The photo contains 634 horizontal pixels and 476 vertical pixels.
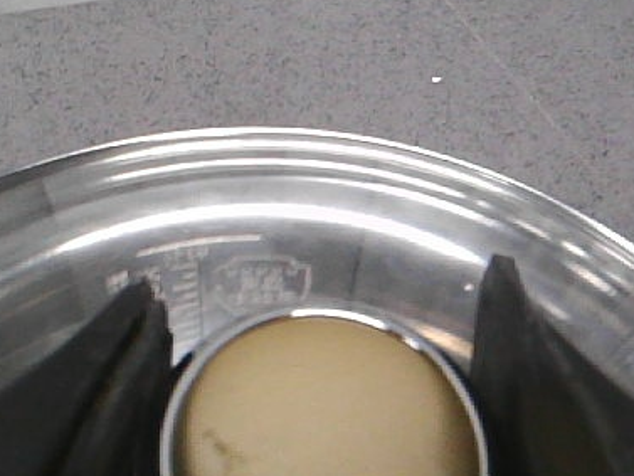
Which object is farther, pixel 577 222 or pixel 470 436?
pixel 577 222

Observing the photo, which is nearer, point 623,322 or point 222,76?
point 623,322

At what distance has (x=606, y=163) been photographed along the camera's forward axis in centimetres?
43.2

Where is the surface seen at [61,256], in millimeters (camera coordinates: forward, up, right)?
(184, -4, -56)

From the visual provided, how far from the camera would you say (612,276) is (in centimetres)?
19.8

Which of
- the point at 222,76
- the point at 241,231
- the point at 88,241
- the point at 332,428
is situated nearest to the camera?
the point at 332,428

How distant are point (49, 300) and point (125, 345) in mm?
82

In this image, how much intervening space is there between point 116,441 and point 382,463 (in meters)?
0.03

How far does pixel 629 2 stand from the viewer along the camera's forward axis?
1.758 feet

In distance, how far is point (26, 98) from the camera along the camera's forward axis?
426 millimetres

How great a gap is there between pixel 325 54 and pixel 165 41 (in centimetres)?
9.2

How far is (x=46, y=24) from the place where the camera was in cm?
46.7

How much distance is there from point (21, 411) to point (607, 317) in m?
0.15

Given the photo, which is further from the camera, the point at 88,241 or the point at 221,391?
the point at 88,241

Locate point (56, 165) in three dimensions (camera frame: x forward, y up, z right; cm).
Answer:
(19.1, 1.7, -6.0)

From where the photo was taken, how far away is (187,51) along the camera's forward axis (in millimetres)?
463

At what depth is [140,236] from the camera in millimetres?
199

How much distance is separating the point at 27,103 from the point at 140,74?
0.06 meters

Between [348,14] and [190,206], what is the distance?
0.32 metres

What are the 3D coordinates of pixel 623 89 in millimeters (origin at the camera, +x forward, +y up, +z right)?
(473, 86, 179)

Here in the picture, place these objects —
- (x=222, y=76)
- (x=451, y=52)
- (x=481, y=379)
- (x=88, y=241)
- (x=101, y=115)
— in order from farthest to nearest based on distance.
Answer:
(x=451, y=52) → (x=222, y=76) → (x=101, y=115) → (x=88, y=241) → (x=481, y=379)

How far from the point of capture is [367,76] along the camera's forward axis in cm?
46.3

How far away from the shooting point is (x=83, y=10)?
0.48 meters
